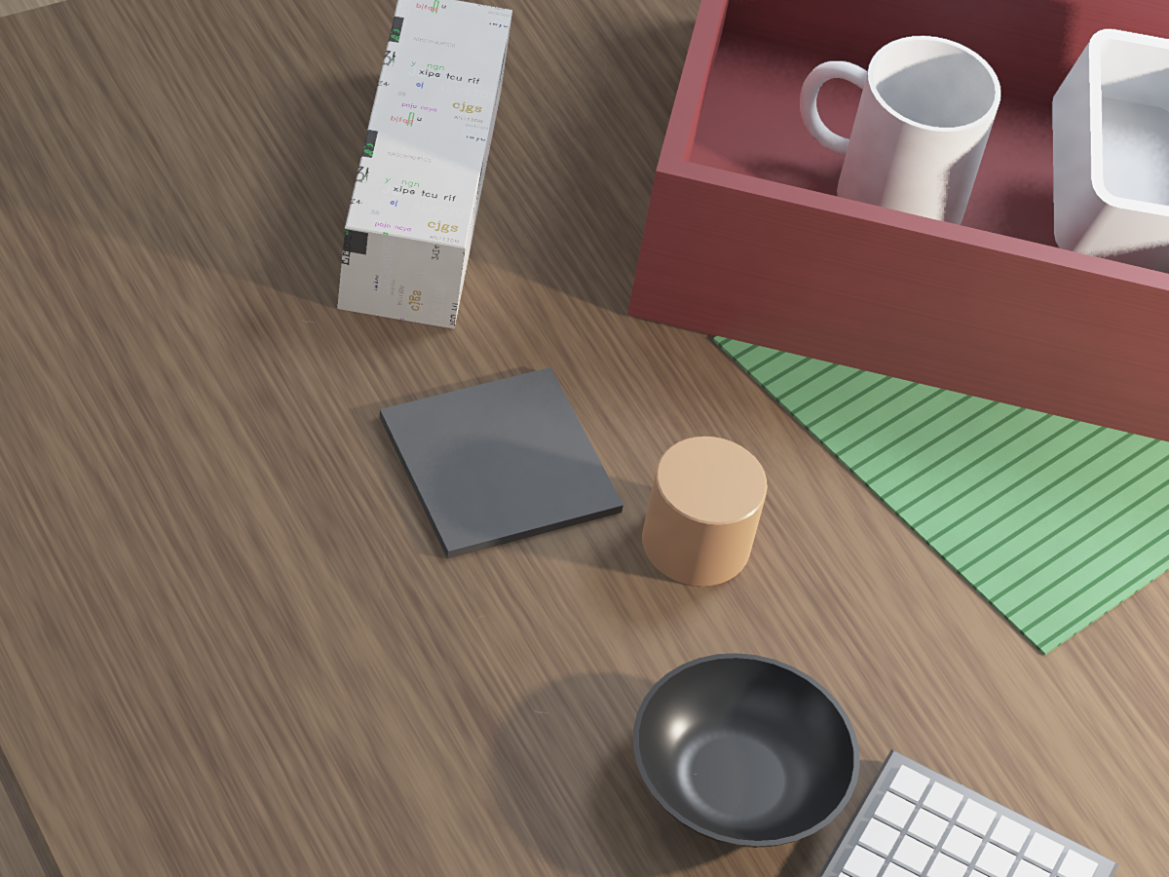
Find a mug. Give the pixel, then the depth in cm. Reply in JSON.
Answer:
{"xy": [902, 146], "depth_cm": 182.9}

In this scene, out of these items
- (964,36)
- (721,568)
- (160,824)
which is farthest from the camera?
(964,36)

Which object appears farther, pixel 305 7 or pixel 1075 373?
pixel 305 7

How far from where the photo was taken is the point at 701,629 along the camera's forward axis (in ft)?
5.576

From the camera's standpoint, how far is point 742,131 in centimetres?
193.5

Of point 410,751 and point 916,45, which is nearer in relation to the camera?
point 410,751

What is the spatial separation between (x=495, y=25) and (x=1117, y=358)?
415mm

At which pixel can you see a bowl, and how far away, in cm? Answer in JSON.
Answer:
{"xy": [746, 749], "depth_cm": 164.9}

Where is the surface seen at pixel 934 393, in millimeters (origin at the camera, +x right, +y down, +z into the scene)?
(201, -26, 1823)

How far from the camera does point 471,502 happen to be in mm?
1726

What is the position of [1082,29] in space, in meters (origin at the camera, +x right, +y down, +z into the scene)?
(0.303, -0.248, 1.928)

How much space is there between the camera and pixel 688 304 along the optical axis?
181.5cm

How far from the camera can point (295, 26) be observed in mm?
1952

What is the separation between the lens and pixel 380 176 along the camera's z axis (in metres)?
1.785

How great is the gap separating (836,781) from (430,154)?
0.437 metres

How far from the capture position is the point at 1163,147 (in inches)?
74.18

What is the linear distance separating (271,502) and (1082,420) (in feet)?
1.540

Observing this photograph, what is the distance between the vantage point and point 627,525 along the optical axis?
1738 mm

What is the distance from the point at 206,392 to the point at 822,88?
45.5cm
